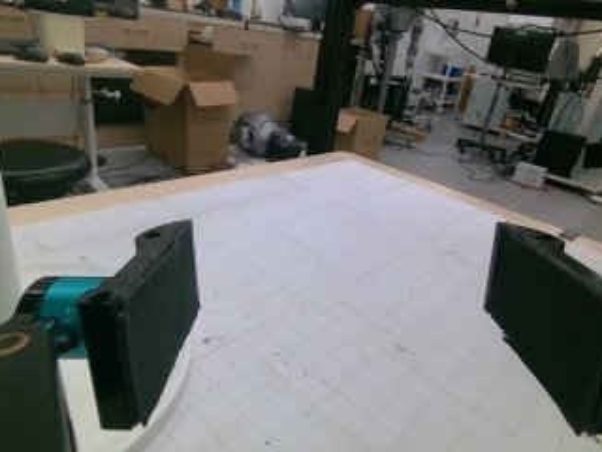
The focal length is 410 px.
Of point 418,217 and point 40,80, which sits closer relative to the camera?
point 418,217

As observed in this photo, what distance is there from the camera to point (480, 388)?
0.286 metres

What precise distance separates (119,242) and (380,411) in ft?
0.941

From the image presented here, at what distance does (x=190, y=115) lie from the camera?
7.305ft

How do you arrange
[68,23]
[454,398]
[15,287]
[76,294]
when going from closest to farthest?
[76,294], [15,287], [454,398], [68,23]

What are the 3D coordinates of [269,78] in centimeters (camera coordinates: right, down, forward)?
(-23.4, -111.5, 308.0)

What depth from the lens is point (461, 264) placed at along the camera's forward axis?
0.449 m

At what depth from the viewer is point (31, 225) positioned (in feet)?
1.329

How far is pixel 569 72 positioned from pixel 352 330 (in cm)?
421.6

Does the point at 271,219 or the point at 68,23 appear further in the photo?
the point at 68,23

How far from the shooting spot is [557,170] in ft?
10.649

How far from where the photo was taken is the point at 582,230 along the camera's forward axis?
7.796ft

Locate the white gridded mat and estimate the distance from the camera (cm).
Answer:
[326, 283], 38.0 cm

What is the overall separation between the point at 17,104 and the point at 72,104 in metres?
0.209

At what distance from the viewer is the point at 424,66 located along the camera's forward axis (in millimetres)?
4924

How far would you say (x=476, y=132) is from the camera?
4402mm

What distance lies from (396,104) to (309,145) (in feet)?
8.483

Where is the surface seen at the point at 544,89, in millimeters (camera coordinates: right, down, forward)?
(2346, -1314, 3891)
